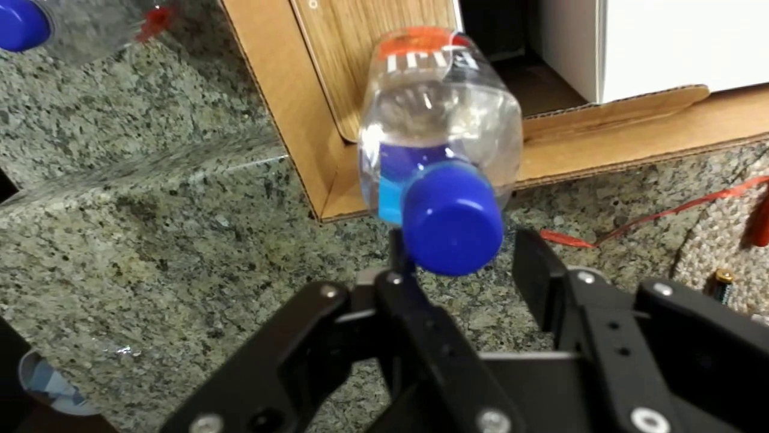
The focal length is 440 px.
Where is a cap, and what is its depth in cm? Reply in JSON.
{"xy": [452, 215], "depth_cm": 12.9}
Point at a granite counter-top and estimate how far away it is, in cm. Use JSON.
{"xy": [161, 247], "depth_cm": 43.3}
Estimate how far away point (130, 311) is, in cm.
48.3
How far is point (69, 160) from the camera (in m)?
0.52
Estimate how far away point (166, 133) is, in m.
0.49
